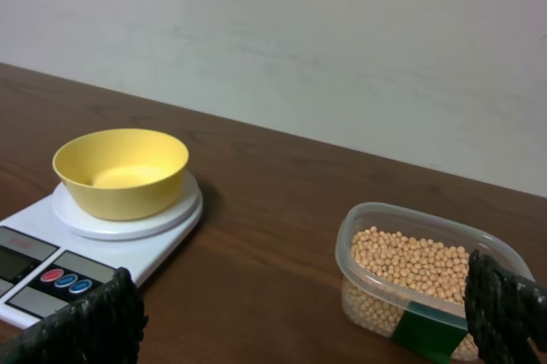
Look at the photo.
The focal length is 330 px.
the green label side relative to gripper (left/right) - Right.
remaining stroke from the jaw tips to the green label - 99 mm.
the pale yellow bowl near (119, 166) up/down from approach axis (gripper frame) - 66 mm down.
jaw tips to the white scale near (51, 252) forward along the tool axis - 158 mm.
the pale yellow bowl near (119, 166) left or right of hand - Left.
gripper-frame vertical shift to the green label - 126 mm down.
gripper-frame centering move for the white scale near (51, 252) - 211 mm left, 103 mm down.
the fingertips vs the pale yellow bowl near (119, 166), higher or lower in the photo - Lower.
